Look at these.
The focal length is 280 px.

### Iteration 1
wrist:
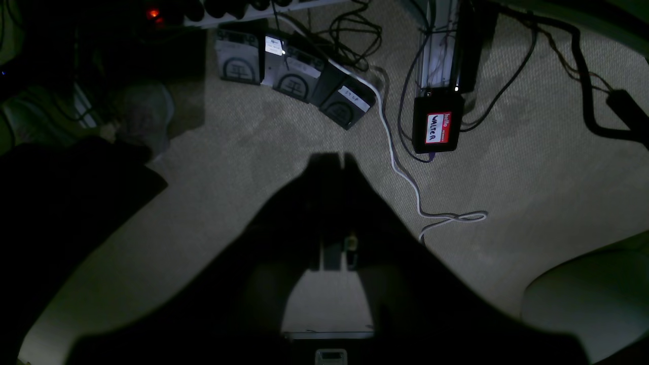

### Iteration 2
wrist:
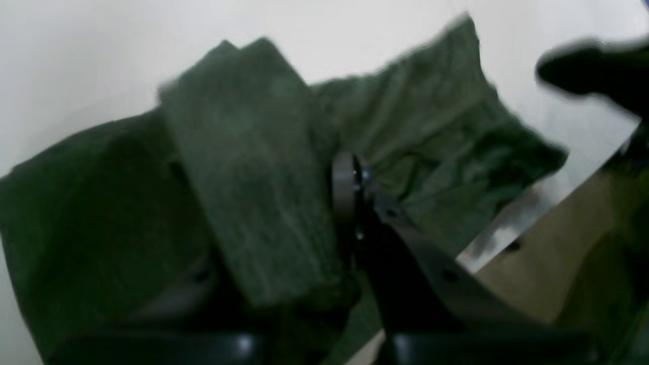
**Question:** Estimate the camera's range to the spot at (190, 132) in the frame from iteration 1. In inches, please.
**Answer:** Approximately 27.6 inches


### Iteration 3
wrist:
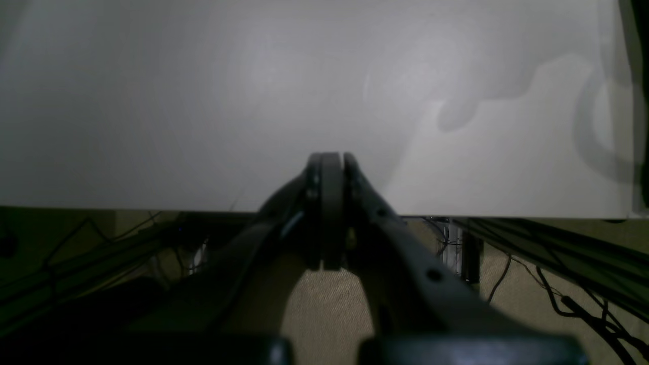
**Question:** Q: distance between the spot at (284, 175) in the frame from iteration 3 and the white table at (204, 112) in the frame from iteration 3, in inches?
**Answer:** Approximately 2.7 inches

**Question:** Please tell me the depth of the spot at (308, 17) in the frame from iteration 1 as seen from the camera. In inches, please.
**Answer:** Approximately 22.3 inches

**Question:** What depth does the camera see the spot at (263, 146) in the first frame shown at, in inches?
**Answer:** Approximately 28.4 inches

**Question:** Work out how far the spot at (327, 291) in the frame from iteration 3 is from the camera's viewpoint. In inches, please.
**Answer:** Approximately 38.1 inches

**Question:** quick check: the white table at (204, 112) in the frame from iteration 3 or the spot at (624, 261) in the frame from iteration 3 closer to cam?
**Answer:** The white table at (204, 112) in the frame from iteration 3

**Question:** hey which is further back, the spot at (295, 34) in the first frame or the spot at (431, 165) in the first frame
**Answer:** The spot at (431, 165) in the first frame

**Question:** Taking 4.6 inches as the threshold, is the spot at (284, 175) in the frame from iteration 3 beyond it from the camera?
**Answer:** Yes

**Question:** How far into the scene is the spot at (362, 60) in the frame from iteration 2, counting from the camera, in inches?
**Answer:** Approximately 9.2 inches

